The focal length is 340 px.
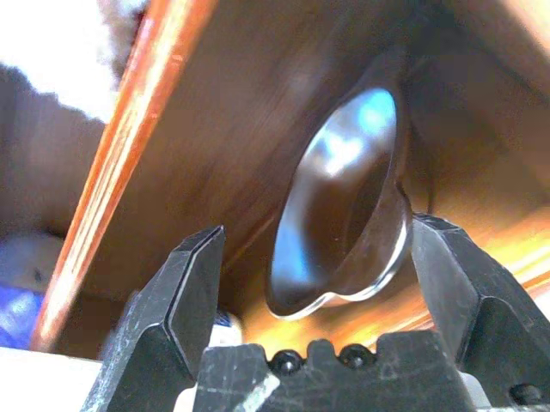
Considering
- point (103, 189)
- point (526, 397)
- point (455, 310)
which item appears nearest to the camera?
point (526, 397)

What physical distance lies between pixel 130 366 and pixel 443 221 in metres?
0.090

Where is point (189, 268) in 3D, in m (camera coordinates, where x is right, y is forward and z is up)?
(-0.021, 0.086, -0.016)

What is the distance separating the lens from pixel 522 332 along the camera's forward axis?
64 millimetres

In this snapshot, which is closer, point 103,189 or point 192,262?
point 192,262

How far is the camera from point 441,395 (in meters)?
0.055

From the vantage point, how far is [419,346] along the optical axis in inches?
2.46

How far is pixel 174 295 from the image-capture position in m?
0.076

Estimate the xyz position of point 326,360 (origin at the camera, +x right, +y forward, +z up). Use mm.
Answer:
(10, 63, -29)

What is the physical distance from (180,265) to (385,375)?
0.054 meters

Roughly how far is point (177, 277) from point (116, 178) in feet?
0.337

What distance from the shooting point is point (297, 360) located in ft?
0.212

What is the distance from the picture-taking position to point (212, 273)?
0.100 m

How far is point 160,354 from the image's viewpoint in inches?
2.80

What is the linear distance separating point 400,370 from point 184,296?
4.7cm

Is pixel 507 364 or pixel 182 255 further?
pixel 182 255

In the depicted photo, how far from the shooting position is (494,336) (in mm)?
71
